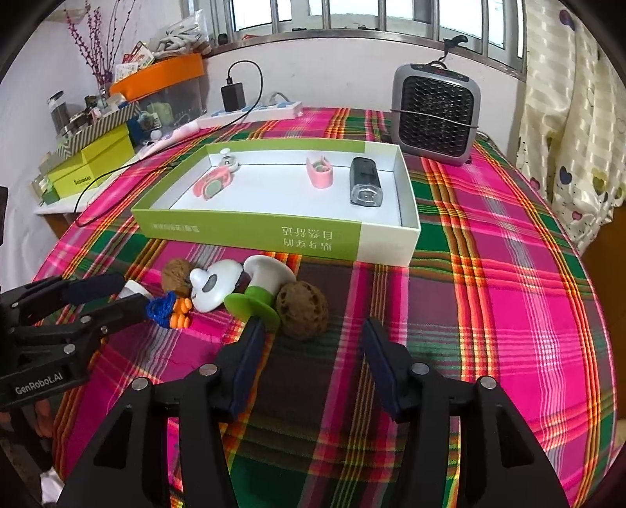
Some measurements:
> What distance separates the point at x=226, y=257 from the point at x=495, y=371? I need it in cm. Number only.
20.5
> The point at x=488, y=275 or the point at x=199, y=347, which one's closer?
point at x=199, y=347
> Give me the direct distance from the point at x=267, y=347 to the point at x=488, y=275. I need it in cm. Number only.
16.9
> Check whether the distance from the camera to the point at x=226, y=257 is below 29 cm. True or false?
True
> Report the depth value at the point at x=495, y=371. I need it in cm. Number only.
10.4
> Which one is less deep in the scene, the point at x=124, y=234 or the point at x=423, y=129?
point at x=124, y=234
